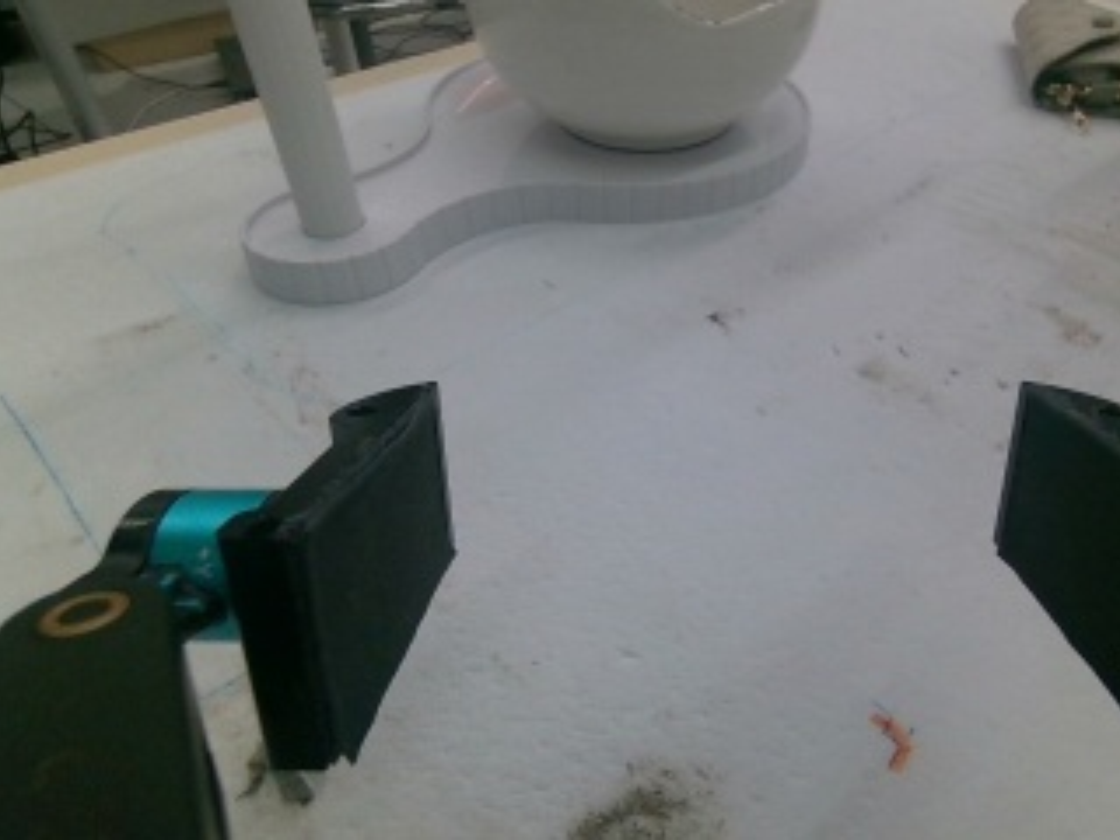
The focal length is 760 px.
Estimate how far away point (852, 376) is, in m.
0.228
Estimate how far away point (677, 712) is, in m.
0.151
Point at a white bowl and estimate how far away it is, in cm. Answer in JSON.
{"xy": [645, 71], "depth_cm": 25.7}
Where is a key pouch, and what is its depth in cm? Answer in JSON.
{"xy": [1086, 68], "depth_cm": 37.2}
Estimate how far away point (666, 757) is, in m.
0.144
